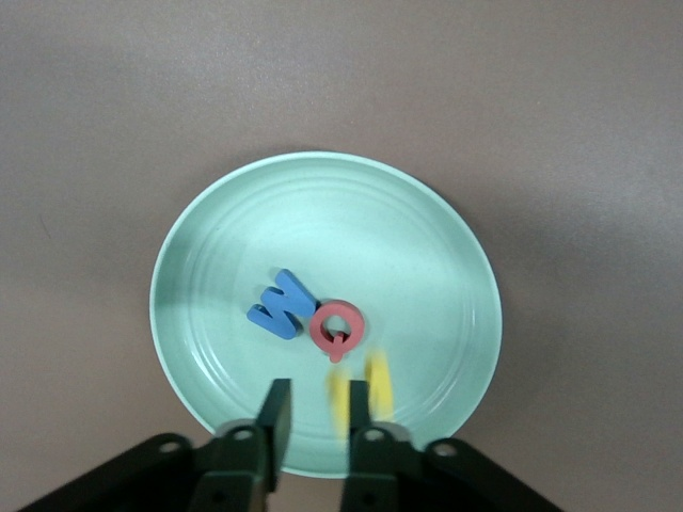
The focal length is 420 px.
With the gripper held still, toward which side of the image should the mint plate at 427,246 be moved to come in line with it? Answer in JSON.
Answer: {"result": "left"}
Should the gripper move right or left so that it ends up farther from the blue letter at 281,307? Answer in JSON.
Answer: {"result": "right"}
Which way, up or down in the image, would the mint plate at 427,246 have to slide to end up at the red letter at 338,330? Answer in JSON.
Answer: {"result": "down"}
